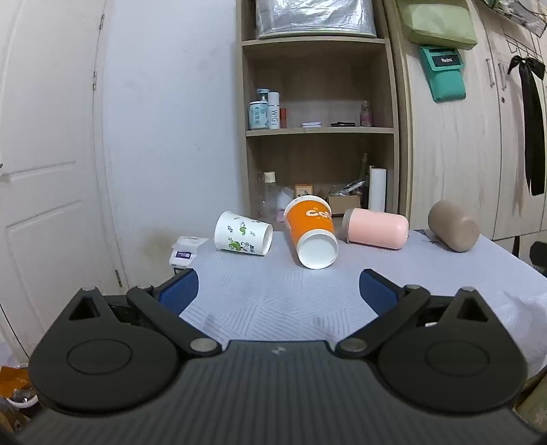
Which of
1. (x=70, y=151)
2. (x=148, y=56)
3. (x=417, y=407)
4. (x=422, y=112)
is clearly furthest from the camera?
(x=148, y=56)

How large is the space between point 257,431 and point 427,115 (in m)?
0.820

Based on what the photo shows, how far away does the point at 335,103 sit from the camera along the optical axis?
3.223ft

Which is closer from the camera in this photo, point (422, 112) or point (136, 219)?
point (422, 112)

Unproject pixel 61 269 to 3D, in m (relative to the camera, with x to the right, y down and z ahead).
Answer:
(-0.933, 0.245, 0.793)

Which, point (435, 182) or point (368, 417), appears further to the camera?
point (435, 182)

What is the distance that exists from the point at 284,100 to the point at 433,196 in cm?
69.8

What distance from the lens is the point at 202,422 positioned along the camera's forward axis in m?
0.035

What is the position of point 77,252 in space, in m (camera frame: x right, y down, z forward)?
(-0.922, 0.183, 0.906)

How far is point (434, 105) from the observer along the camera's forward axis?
2.029 ft

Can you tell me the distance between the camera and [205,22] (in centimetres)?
105.0

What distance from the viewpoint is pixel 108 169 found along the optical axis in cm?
114.9

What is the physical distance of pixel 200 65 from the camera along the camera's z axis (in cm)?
109.9

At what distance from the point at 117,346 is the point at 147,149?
1367mm

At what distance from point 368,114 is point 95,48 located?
1427 millimetres

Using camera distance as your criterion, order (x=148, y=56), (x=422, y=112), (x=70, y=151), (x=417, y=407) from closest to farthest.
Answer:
(x=417, y=407) < (x=422, y=112) < (x=70, y=151) < (x=148, y=56)

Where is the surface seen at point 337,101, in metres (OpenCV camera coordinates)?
(0.258, -0.467, 0.978)

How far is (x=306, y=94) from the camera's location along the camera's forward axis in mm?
989

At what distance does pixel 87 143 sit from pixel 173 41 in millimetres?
709

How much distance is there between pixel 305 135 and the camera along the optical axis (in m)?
1.016

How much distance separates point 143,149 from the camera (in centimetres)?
120.6

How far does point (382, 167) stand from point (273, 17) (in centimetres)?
69.3

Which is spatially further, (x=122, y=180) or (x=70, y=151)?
(x=122, y=180)
